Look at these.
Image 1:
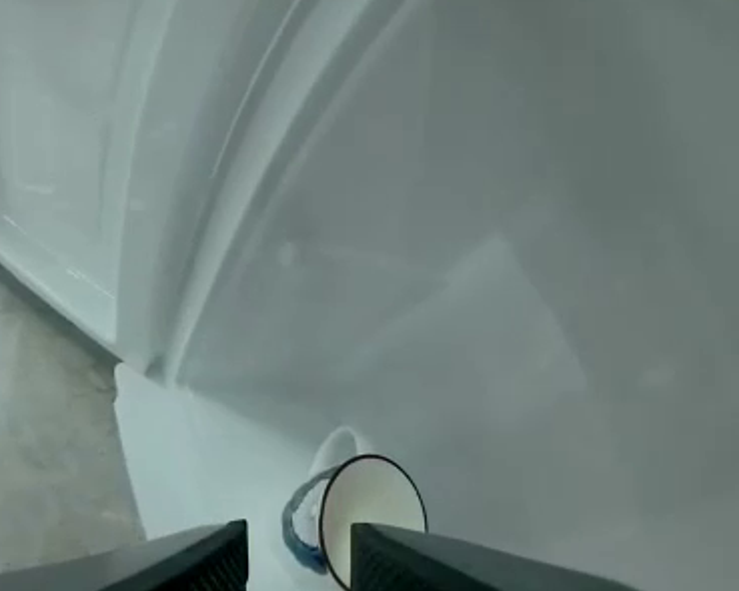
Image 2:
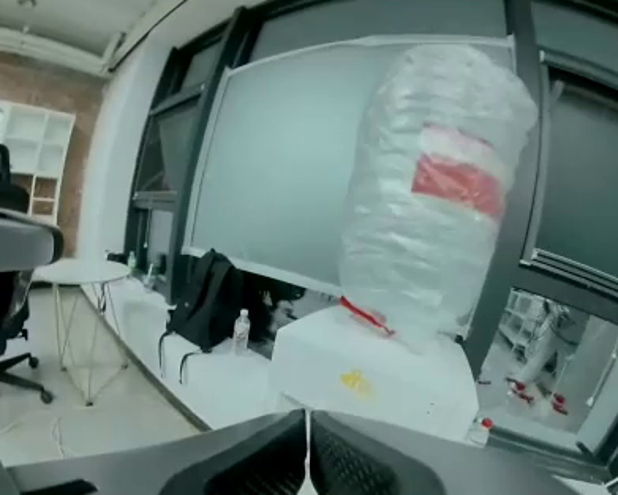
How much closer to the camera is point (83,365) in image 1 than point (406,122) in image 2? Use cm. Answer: 12.6 centimeters
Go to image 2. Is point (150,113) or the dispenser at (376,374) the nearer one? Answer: The dispenser at (376,374)
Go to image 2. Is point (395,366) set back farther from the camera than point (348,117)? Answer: No
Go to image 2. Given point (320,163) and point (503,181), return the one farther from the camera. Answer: Point (320,163)
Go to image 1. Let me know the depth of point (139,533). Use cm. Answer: Approximately 14.6 centimeters
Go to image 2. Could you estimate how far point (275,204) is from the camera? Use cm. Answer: Approximately 133.3 centimeters
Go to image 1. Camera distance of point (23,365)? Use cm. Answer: Approximately 15.8 centimeters
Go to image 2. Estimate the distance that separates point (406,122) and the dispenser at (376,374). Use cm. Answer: Approximately 36.2 centimeters
